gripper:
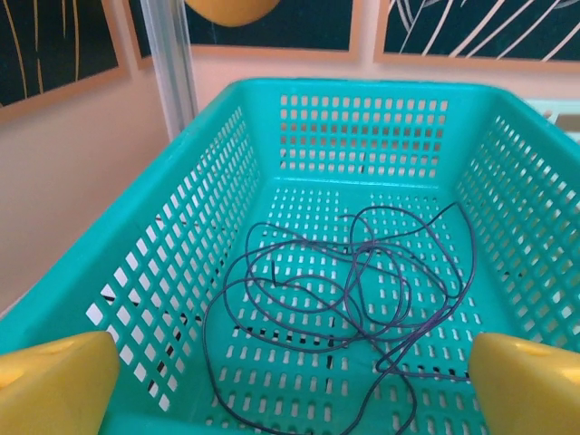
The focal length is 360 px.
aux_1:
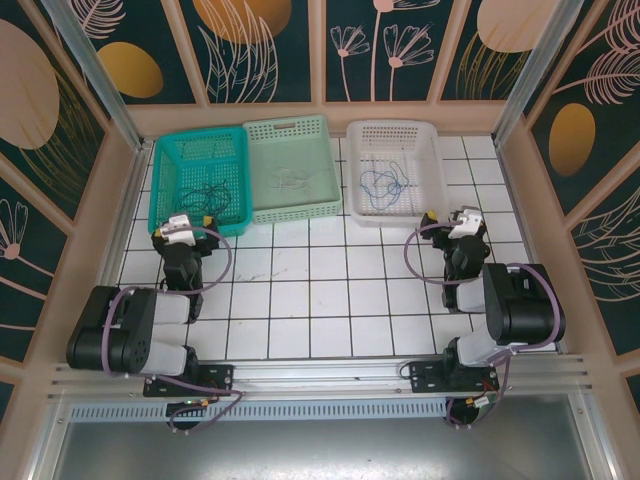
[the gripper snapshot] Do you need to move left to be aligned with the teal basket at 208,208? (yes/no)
yes
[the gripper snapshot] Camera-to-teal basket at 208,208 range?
approx. 25.6 centimetres
